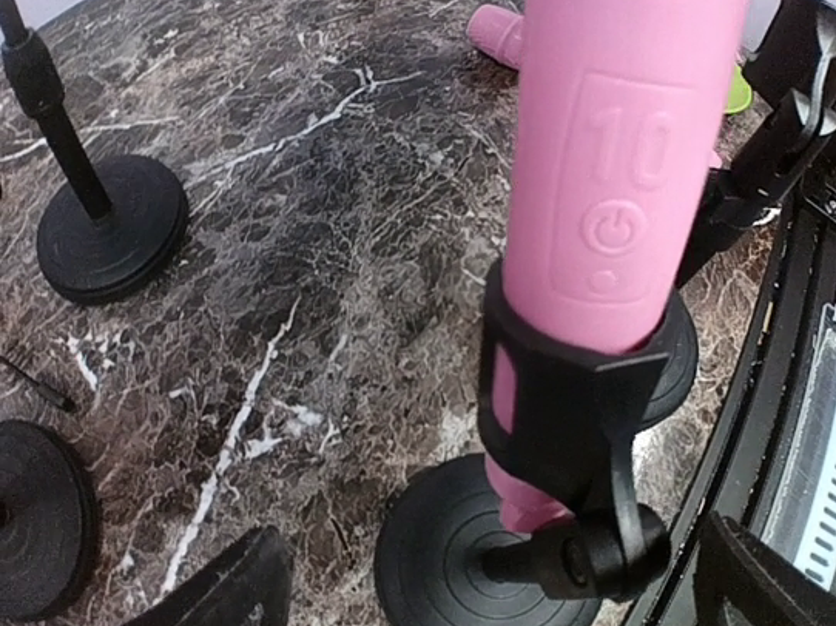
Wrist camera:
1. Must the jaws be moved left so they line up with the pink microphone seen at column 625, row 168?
no
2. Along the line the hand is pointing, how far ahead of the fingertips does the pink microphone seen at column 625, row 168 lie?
1.0 cm more.
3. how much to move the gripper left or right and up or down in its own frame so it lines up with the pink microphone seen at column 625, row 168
Shift 1.8 cm to the right and 7.2 cm up.
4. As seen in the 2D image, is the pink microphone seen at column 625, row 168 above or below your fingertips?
The pink microphone seen at column 625, row 168 appears above the fingertips in the 2D image.
